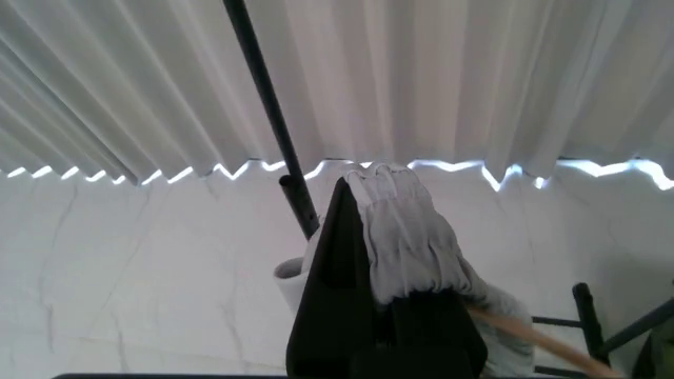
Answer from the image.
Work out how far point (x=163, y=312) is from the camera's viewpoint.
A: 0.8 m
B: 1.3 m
B
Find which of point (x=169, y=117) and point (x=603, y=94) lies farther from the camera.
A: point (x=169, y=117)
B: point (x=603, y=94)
A
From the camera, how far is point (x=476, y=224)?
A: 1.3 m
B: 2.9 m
A
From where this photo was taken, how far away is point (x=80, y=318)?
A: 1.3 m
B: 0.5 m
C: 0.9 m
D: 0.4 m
A
